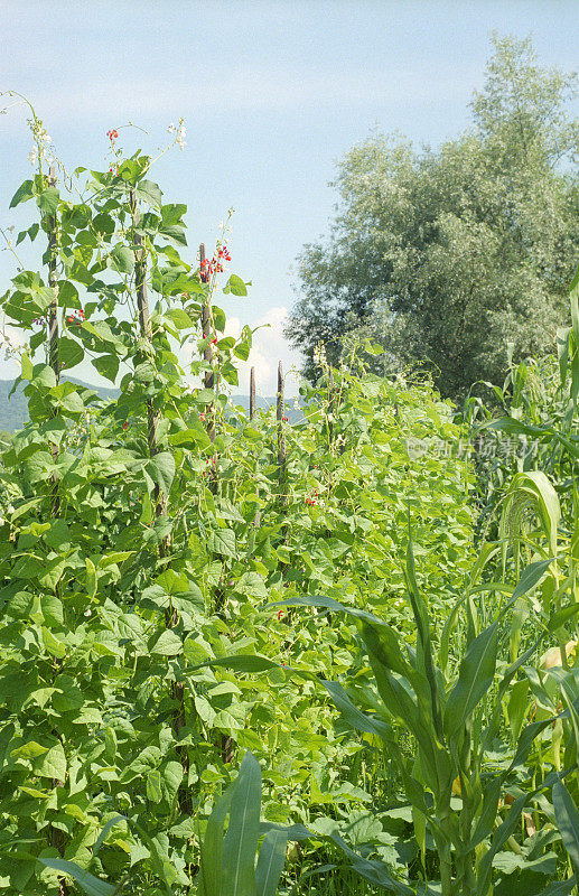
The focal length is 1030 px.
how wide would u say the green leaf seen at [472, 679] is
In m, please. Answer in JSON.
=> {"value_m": 0.08}
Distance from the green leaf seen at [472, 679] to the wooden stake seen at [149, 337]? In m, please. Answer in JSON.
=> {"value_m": 1.47}
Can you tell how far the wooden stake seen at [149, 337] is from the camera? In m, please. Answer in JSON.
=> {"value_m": 3.24}
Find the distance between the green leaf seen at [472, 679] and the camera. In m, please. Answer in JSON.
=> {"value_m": 2.52}
